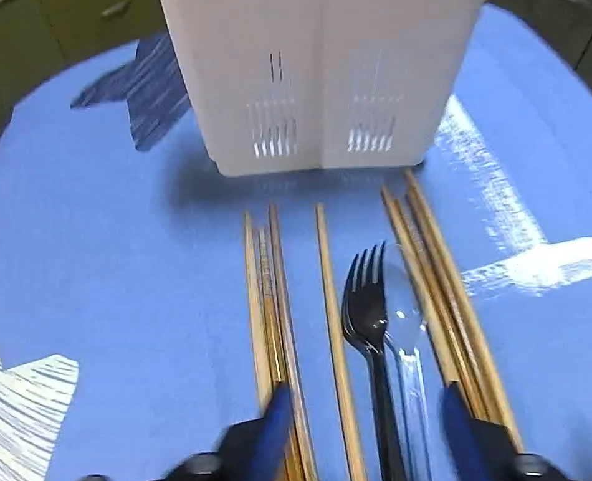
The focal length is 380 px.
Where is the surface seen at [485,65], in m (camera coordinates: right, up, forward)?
(0.162, 0.167, 0.295)

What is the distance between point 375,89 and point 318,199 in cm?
7.8

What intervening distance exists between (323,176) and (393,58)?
0.095 meters

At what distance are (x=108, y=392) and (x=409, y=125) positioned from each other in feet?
0.697

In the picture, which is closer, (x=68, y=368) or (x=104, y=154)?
(x=68, y=368)

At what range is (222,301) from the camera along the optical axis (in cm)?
19.8

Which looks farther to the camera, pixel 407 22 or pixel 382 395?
pixel 382 395

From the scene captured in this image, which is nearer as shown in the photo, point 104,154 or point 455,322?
point 455,322

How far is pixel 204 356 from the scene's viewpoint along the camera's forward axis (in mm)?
184

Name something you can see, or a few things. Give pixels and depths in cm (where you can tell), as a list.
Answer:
- white slotted utensil holder [319, 45]: 14.6 cm
- black fork [369, 339]: 18.1 cm
- single chopstick [341, 388]: 17.0 cm
- blue tablecloth [119, 263]: 21.6 cm
- clear plastic spoon [415, 376]

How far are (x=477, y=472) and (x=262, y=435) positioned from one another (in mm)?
55

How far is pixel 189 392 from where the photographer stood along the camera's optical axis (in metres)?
0.176

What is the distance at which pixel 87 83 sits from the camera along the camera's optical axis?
32.4 centimetres

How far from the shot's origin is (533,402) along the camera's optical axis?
157 millimetres

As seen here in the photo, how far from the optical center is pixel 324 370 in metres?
0.176

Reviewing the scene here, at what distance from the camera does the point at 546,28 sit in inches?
21.81

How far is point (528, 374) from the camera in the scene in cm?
16.4

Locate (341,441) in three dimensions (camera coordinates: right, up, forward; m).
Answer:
(0.018, -0.092, 0.158)
